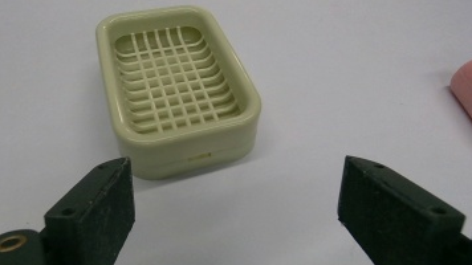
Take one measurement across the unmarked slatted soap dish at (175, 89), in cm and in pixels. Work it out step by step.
Real span ≈ 8.5 cm
Opposite edges: (107, 104), (245, 70)
Span in the image = √((245 - 107)² + (104 - 70)²) = 142 px
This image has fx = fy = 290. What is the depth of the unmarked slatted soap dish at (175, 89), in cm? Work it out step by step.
Distance = focal length · real span / span in the image = 290 · 8.5 / 142 = 17.4 cm
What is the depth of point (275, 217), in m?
0.160
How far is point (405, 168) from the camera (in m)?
0.183
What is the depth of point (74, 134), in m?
0.185
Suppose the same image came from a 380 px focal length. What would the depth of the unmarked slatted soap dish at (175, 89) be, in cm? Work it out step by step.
Distance = focal length · real span / span in the image = 380 · 8.5 / 142 = 22.7 cm
